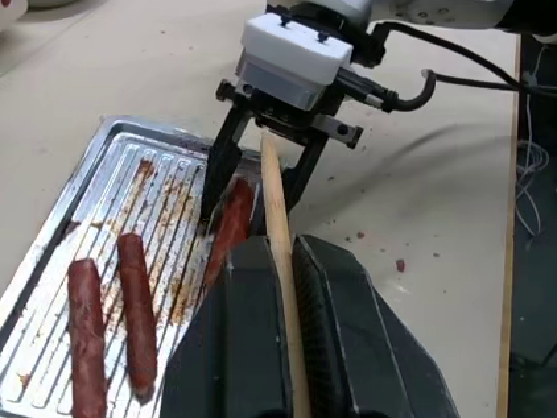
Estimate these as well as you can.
Is it the spot at [269, 150] or the spot at [61, 34] that's farther from the camera?
Answer: The spot at [61, 34].
How long would a straight line from the spot at [170, 168] to the spot at [483, 145] be?
Answer: Approx. 25.9 cm.
Please determine how far apart the spot at [269, 150] and the spot at [413, 139] are.
Answer: Approx. 28.0 cm.
If I drew a straight line from the spot at [61, 34] to the spot at [159, 8], how long would it be?
Answer: Approx. 10.8 cm.
